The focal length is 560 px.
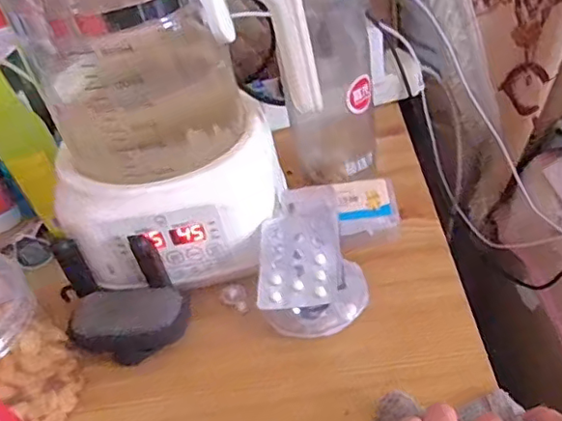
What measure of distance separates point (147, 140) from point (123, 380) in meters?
0.169

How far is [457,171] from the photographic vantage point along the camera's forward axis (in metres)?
0.718

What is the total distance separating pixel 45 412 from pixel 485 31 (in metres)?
0.570

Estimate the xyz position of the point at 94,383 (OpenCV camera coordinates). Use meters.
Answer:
(-0.129, 0.125, 0.406)

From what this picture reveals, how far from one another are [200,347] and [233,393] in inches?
1.90

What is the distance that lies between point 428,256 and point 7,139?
34.8cm

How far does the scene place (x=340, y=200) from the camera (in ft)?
1.557

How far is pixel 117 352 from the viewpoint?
41.5 cm

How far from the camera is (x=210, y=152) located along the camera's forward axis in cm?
42.3

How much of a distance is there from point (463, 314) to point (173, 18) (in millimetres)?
285

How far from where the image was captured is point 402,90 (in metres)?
0.639

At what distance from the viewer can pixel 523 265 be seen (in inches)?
25.98

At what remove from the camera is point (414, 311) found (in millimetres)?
399

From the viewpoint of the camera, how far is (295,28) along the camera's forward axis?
1.313ft

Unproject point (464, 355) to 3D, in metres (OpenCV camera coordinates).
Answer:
(0.128, 0.101, 0.364)

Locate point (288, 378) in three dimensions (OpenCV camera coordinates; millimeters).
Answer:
(7, 118, 383)

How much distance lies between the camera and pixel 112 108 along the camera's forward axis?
38.3cm
